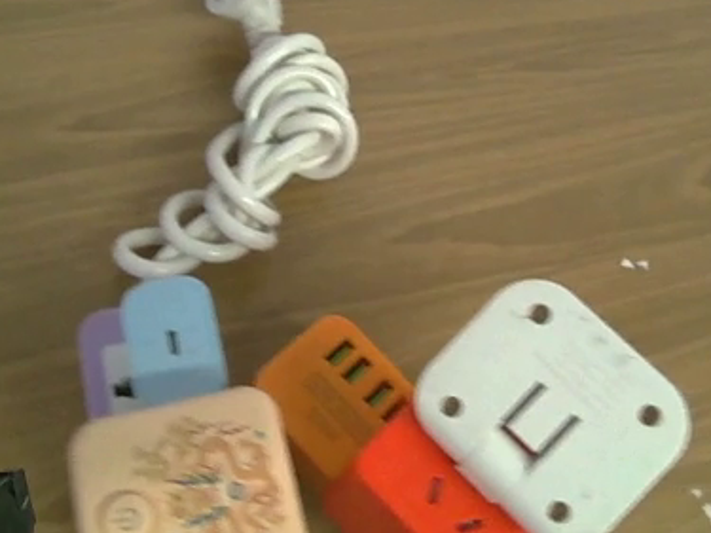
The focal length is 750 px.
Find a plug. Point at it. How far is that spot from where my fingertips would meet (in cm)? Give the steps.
Where the fingertips would meet: pixel (374, 519), depth ≈ 9.5 cm
Plug: pixel (564, 425), depth ≈ 20.2 cm
Ahead = object depth − fingertip depth = 20.2 − 9.5 = 10.7 cm
Right of the fingertips ≈ 5.2 cm
Down from the fingertips ≈ 1.3 cm
Total distance = √(ahead² + right² + down²) = √(10.7² + 5.2² + 1.3²) = 12.0 cm
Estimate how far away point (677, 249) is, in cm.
39.6
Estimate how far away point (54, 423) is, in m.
0.279
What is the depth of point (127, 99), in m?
0.350
